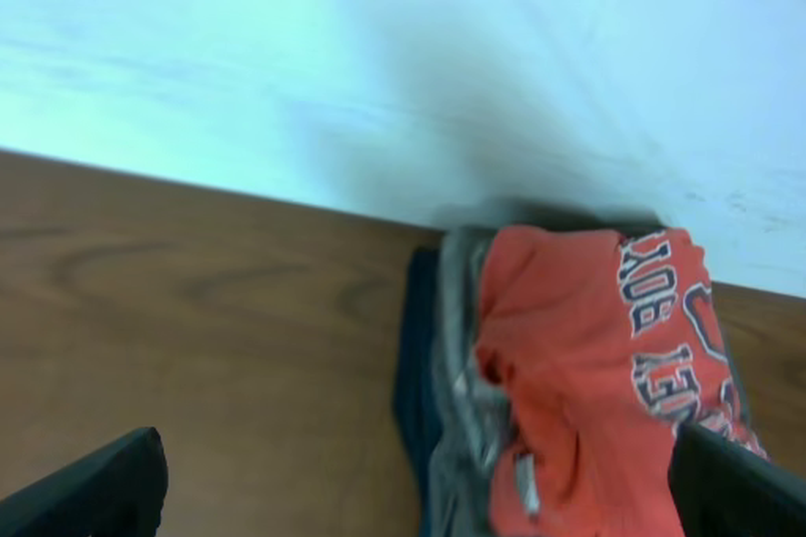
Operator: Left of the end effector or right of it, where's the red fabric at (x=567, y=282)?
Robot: Relative to my fingers, the red fabric at (x=567, y=282) is on my right.
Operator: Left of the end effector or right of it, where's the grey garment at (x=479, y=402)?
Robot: Relative to my fingers, the grey garment at (x=479, y=402) is on my right.
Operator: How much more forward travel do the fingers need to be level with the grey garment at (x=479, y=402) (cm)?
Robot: The gripper's remaining advance to be level with the grey garment at (x=479, y=402) is 23.7 cm.
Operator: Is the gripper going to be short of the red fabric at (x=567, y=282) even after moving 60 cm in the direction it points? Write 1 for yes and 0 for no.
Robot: 0
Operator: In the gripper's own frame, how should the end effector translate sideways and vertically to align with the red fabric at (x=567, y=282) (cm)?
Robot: The in-plane displacement from the gripper axis to the red fabric at (x=567, y=282) amounts to 10.6 cm right and 7.8 cm down.
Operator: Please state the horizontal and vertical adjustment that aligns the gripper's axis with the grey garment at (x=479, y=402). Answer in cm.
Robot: The in-plane displacement from the gripper axis to the grey garment at (x=479, y=402) amounts to 4.7 cm right and 16.9 cm down.
